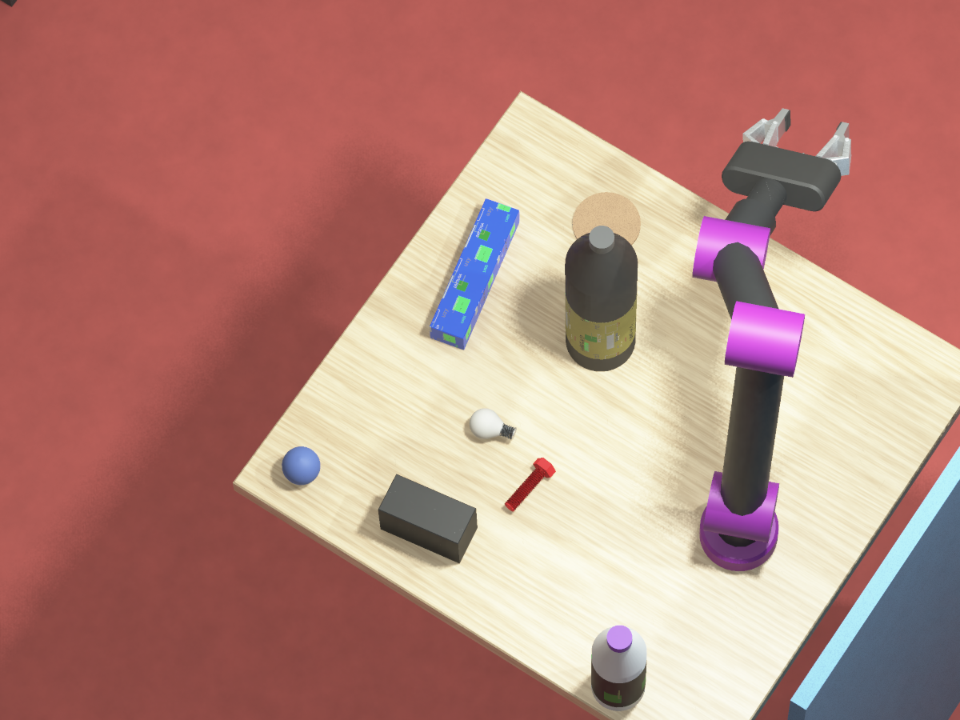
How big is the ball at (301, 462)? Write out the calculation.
Real span ≈ 4.6 cm
Endpoints: (301, 446), (301, 484)
Apparent span = 484 - 446 = 38 px
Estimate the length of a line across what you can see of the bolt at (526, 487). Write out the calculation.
Real span ≈ 7.8 cm
Endpoints: (509, 509), (549, 461)
Apparent span = sqrt((549 - 509)^2 + (509 - 461)^2) = 62 px
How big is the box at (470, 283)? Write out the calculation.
Real span ≈ 19.6 cm
Endpoints: (445, 342), (504, 205)
Apparent span = sqrt((504 - 445)^2 + (342 - 205)^2) = 149 px
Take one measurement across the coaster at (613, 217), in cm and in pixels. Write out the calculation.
Real span ≈ 8.4 cm
Endpoints: (574, 213), (640, 221)
Apparent span = sqrt((640 - 574)^2 + (221 - 213)^2) = 66 px
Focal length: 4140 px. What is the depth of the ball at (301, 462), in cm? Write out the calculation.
Depth = focal length * real span / apparent span = 4140 * 4.6 / 38 = 501.2 cm
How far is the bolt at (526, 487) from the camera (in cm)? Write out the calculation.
Depth = focal length * real span / apparent span = 4140 * 7.8 / 62 = 520.8 cm
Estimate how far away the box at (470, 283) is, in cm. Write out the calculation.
Depth = focal length * real span / apparent span = 4140 * 19.6 / 149 = 544.6 cm
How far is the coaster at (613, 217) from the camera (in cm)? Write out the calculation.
Depth = focal length * real span / apparent span = 4140 * 8.4 / 66 = 526.9 cm
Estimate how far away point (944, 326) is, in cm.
614.4
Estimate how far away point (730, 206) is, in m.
6.23
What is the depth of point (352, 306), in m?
6.18
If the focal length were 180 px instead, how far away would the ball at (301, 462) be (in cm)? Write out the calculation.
Depth = focal length * real span / apparent span = 180 * 4.6 / 38 = 21.8 cm
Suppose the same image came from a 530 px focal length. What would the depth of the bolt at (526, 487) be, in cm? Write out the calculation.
Depth = focal length * real span / apparent span = 530 * 7.8 / 62 = 66.7 cm
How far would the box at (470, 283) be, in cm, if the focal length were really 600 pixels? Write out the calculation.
Depth = focal length * real span / apparent span = 600 * 19.6 / 149 = 78.9 cm
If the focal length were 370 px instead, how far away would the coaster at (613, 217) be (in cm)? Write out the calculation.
Depth = focal length * real span / apparent span = 370 * 8.4 / 66 = 47.1 cm
